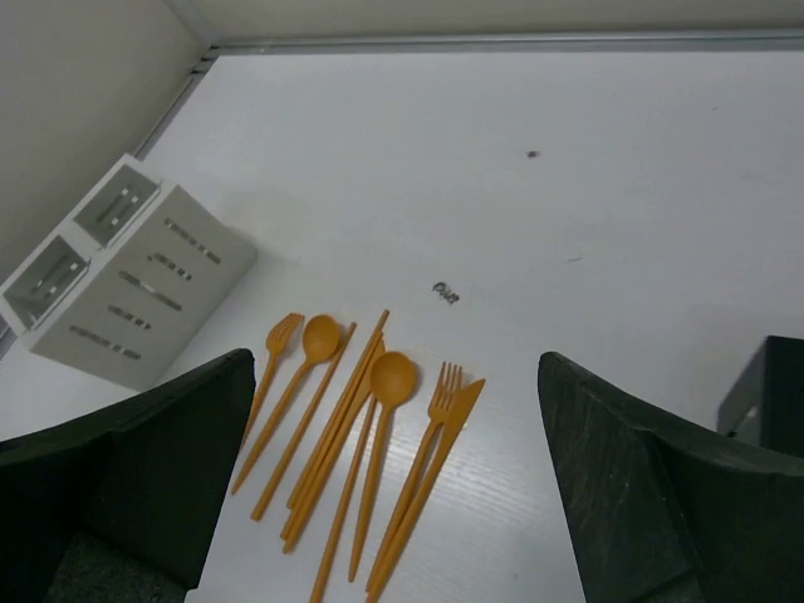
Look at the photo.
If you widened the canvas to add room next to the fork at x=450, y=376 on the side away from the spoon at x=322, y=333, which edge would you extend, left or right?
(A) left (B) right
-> B
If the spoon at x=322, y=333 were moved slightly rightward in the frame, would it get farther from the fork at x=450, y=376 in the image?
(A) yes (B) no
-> B
